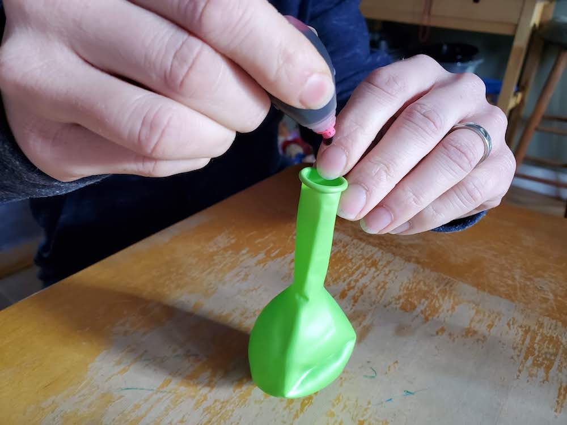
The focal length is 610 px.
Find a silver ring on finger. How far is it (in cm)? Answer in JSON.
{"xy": [480, 134], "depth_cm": 29.6}
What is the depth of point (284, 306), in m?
0.268
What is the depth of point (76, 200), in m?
0.385
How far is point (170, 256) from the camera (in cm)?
33.3
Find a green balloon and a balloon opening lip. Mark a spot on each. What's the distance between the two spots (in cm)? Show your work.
Green balloon: pixel (304, 306), depth ≈ 26.5 cm
Balloon opening lip: pixel (322, 182), depth ≈ 25.4 cm
Offset in the image plane ≈ 5.3 cm
Depth offset = 26.5 − 25.4 = 1.1 cm
Total distance = √(offset in the image plane² + depth offset²) = √(5.3² + 1.1²) = 5.4 cm
